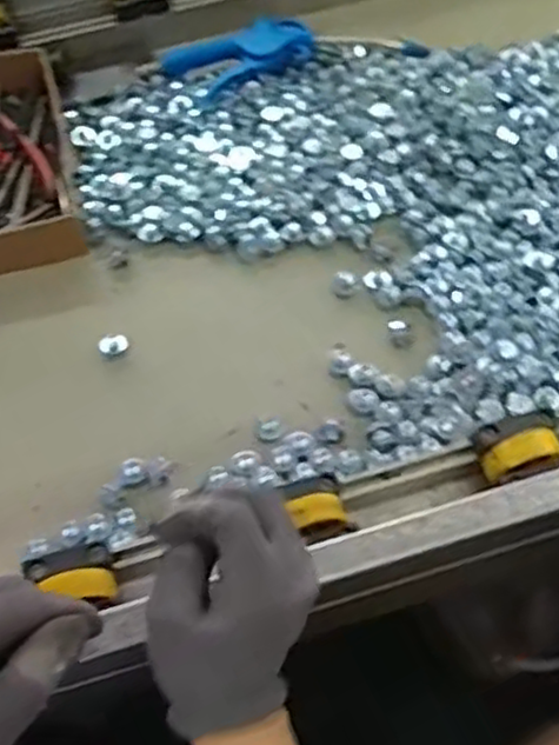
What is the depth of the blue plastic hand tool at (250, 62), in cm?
75.6
